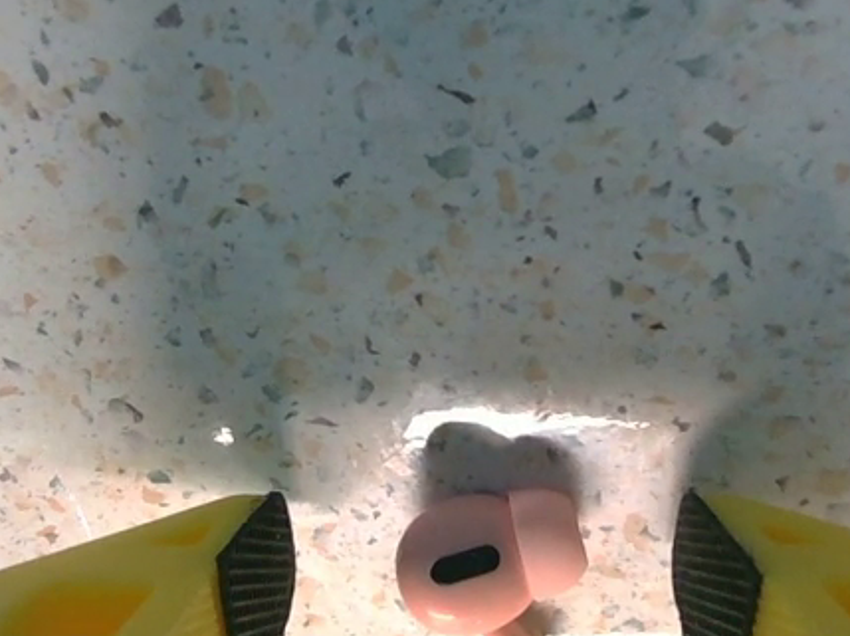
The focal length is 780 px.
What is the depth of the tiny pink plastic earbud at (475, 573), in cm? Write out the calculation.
Physical size ≈ 1.9 cm
Opposite edges: (398, 553), (553, 595)
Apparent size = √((553 − 398)² + (595 − 553)²) = 161 px
Distance = focal length × physical size / apparent size = 780 × 1.9 / 161 = 9.2 cm
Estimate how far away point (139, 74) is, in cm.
8.1
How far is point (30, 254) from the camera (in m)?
0.091
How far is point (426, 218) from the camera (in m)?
0.084
